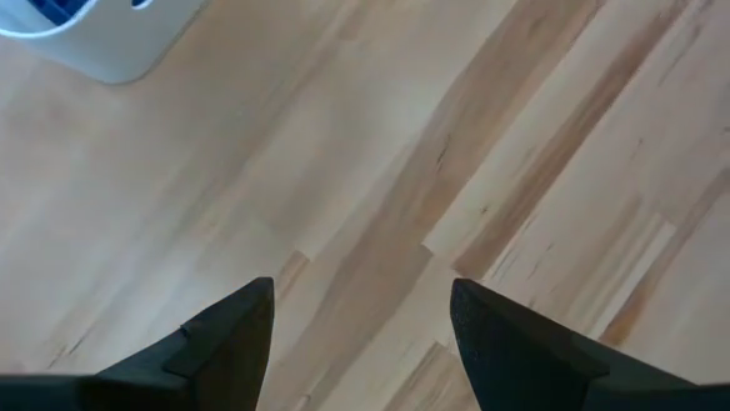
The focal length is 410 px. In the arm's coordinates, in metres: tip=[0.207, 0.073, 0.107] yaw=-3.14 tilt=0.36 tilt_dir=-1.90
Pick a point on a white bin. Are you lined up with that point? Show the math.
White bin: pixel (114, 39)
Spot straight below the gripper: (325, 260)
Gap right in the picture: about -0.093 m
Gap up in the picture: about 0.097 m
Picture right, in the arm's axes = (cos(yaw), sin(yaw)) = (cos(-3.14), sin(-3.14)) = (-1.000, -0.002)
Picture up, in the arm's axes = (-sin(yaw), cos(yaw)) = (0.002, -1.000)
Move = gap right * picture right + gap up * picture up = -0.093 * (-1.000, -0.002) + 0.097 * (0.002, -1.000) = (0.093, -0.097) m
Target = tip + move = (0.207, 0.073) + (0.093, -0.097) = (0.300, -0.024) m
Distance to move = sqrt(0.093^2 + (-0.097)^2) = 0.134 m
Lined up (within 0.02 m)? 0.134 >= 0.02, so no
